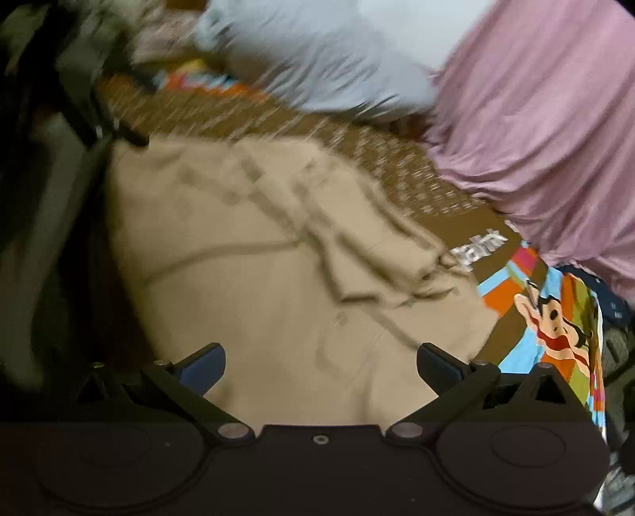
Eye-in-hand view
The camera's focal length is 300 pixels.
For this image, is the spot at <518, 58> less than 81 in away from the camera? yes
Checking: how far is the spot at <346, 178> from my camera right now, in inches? approximately 20.6 in
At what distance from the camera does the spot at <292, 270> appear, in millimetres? approximately 333 mm
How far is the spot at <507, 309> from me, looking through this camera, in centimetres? approximately 56.9 cm
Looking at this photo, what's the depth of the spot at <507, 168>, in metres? approximately 0.970 m
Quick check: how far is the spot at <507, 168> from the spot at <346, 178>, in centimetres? approximately 87.3 cm
